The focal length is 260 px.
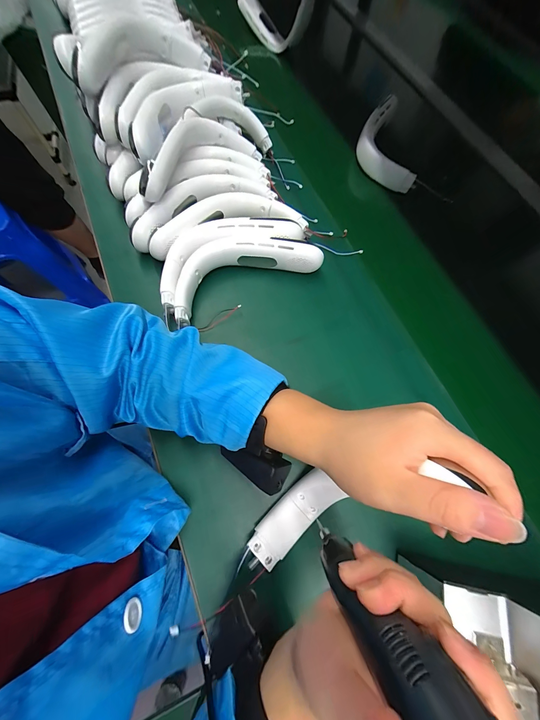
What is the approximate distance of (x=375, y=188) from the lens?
1.811 ft

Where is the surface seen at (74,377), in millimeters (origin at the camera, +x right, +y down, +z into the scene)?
(-157, 14, 211)

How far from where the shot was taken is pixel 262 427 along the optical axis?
222 mm

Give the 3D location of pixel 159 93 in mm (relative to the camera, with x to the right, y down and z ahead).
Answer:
(-173, -417, 414)

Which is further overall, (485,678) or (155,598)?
(155,598)

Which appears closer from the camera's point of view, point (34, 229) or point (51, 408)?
point (51, 408)

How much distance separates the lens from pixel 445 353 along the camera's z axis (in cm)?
110.5

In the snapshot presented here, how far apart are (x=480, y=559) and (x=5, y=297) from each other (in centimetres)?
55.0

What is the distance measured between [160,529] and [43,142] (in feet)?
6.160

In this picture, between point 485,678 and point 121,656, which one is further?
point 121,656

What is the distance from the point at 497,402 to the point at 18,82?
7.862ft

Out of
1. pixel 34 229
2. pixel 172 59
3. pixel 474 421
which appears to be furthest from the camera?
pixel 474 421

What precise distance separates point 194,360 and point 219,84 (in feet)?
1.739

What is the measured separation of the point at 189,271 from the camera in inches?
14.37

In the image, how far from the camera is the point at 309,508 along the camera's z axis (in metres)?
0.295

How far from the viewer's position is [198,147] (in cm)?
43.7

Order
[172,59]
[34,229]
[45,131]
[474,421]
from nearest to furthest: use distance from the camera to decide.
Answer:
[172,59], [34,229], [474,421], [45,131]

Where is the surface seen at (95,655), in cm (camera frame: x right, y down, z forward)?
(-11.0, 18.6, 16.7)

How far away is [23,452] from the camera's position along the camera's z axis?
17.6 cm

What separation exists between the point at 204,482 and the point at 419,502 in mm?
264

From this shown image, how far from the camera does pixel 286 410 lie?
0.219 metres

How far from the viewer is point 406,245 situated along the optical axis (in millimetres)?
951
